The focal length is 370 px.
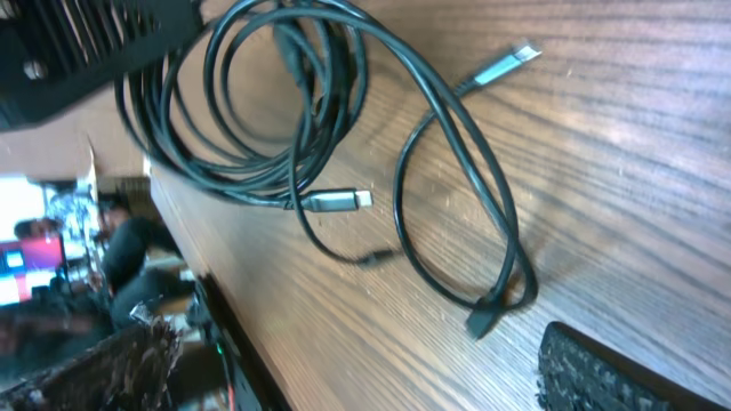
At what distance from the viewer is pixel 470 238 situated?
204 mm

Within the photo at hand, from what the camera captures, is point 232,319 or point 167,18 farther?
point 232,319

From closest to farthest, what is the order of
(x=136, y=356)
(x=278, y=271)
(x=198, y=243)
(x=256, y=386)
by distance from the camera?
(x=136, y=356)
(x=278, y=271)
(x=256, y=386)
(x=198, y=243)

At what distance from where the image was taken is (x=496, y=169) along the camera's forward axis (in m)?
0.166

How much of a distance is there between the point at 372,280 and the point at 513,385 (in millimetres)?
113

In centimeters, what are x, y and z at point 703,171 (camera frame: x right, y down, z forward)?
(11.9, -1.1, 12.9)

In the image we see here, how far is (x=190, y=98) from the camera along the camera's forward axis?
22.35 inches

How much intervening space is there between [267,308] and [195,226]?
0.261 m

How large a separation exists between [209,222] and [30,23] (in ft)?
1.436

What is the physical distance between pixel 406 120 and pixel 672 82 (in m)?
0.131

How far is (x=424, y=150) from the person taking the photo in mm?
224

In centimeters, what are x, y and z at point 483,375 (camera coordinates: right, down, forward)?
(6.8, 9.5, 20.5)

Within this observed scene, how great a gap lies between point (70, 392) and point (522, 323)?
182 mm

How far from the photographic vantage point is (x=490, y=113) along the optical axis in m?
0.188

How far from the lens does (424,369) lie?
0.239 meters

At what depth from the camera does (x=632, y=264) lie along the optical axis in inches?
5.79

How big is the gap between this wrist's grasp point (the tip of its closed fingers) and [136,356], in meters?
0.051

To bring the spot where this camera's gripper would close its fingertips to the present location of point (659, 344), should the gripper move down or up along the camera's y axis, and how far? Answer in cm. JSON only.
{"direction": "down", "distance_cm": 2.0}

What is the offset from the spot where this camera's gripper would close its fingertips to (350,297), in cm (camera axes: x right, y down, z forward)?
(-0.9, 4.0, 20.0)

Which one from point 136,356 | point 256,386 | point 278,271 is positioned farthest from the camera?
point 256,386

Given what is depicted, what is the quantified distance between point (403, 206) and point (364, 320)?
0.327ft

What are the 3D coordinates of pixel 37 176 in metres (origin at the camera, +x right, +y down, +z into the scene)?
(-0.641, -0.054, 0.723)

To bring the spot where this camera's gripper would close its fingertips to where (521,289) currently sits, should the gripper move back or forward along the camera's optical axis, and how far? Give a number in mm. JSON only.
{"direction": "forward", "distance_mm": 89}

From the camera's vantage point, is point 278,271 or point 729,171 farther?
point 278,271

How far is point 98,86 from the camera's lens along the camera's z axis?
0.149 metres

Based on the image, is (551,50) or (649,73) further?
(551,50)

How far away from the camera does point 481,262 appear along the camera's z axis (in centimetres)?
20.0
